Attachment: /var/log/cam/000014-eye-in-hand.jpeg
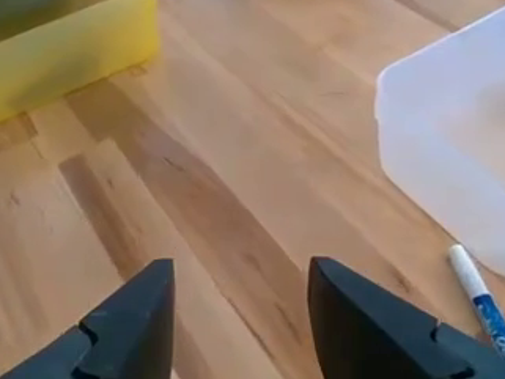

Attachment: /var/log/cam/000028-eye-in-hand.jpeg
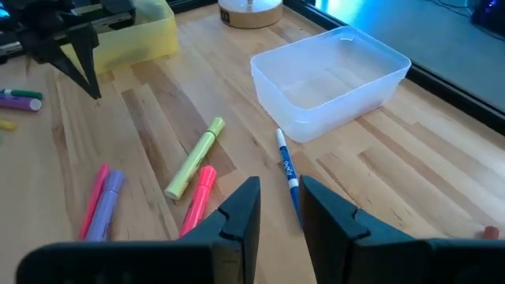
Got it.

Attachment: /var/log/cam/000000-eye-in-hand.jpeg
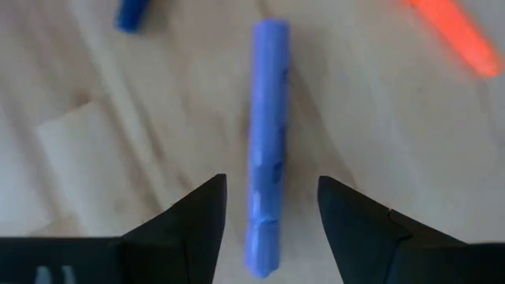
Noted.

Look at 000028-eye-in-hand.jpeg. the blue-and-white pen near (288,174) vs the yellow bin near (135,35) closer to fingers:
The blue-and-white pen
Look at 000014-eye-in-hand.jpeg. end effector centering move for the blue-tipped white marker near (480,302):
13.1 centimeters right / 8.8 centimeters down
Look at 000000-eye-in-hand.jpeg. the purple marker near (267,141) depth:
11.6 centimeters
